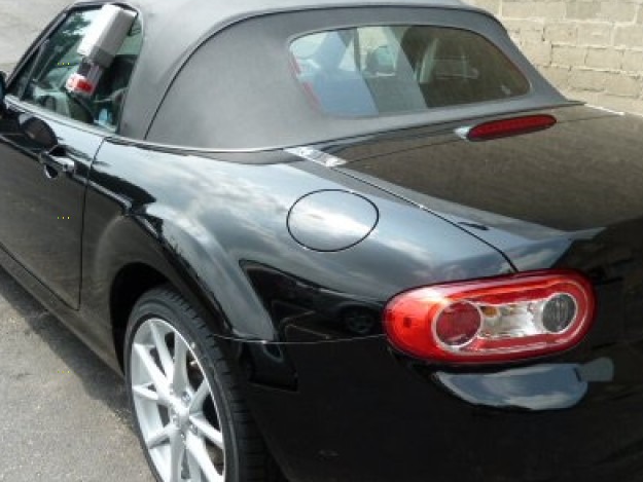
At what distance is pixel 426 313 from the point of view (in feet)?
5.45

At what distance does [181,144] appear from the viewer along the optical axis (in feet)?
7.84

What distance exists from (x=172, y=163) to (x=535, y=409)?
1.26 meters

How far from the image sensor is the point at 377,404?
1.74 m

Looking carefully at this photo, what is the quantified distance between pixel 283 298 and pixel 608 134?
130 centimetres

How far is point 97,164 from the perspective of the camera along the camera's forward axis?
260 cm

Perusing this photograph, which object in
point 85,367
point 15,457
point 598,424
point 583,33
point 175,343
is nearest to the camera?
point 598,424

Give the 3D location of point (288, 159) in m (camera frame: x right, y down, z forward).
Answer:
(-0.09, -0.22, 2.17)

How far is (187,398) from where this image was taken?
2.31m

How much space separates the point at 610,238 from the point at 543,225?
0.53 feet

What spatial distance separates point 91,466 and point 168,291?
2.59 ft

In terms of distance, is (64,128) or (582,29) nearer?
(64,128)

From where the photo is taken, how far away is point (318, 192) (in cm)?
196

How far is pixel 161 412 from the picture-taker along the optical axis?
2.51 meters

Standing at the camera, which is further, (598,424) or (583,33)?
(583,33)

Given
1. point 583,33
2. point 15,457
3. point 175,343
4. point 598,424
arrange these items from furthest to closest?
point 583,33
point 15,457
point 175,343
point 598,424

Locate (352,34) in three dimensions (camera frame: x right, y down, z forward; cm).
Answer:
(11, -70, 267)

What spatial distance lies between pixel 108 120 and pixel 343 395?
1436 millimetres

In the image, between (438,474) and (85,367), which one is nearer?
(438,474)

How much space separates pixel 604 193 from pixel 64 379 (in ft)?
7.51

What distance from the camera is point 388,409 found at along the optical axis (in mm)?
1725

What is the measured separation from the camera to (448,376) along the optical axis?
1.66 metres

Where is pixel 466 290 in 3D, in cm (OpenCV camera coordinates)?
(31, 10, 165)
